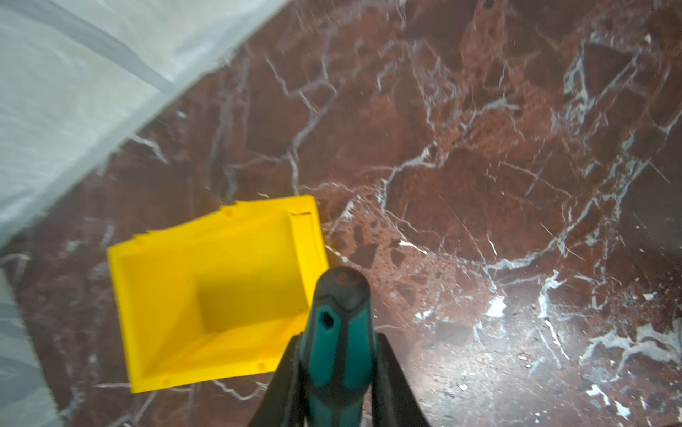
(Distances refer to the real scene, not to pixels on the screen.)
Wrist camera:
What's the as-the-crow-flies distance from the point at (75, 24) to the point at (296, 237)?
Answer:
27.6 cm.
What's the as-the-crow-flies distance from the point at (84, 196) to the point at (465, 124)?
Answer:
47.0 cm.
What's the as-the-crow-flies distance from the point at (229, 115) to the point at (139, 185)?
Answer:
14.5 cm.
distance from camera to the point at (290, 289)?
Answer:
25.8 cm.
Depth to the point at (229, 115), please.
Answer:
27.7 cm.
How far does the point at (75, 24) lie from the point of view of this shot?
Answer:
22.0 cm.
